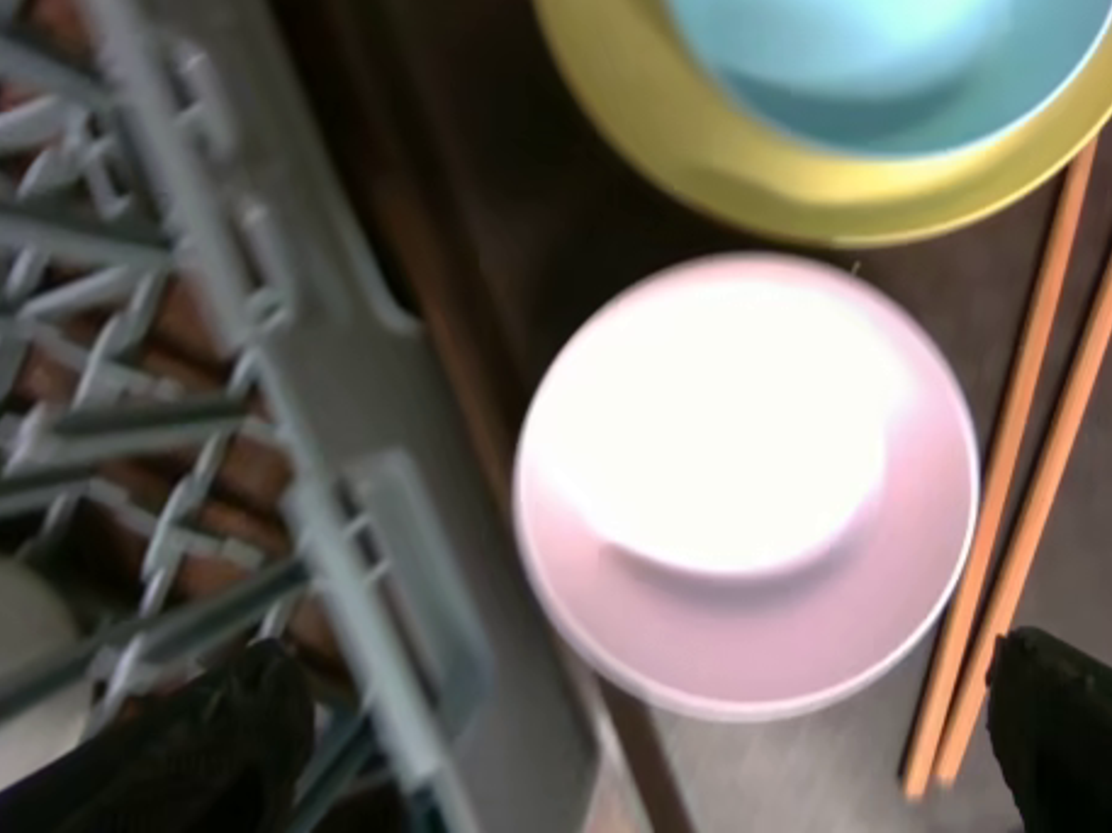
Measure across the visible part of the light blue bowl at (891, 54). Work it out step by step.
True span ≈ 10.5 cm
Edge pixels: (694, 57), (1088, 57)
Apparent span = 1088 − 694 = 394 px
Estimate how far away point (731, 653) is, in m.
0.219
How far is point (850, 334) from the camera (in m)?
0.213
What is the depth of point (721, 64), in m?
0.237
